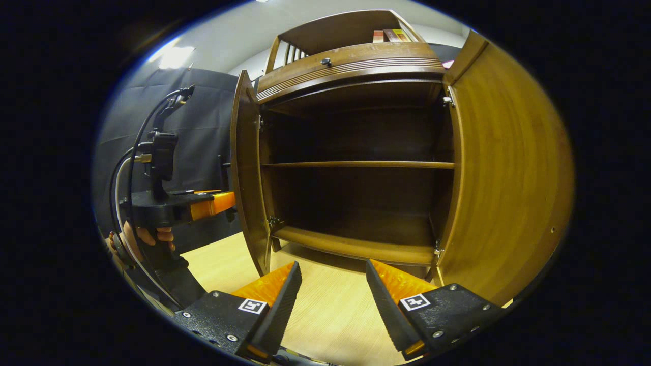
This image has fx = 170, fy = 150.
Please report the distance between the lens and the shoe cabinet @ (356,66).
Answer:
29.4 cm.
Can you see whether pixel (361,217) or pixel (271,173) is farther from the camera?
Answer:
Pixel (361,217).
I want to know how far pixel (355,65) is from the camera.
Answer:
29.5 cm.
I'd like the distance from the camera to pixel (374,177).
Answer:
68.5 cm.
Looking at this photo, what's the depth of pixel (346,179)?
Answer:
75.8 cm.
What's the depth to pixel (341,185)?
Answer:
77.7 cm.
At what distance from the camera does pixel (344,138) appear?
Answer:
69.8 cm.
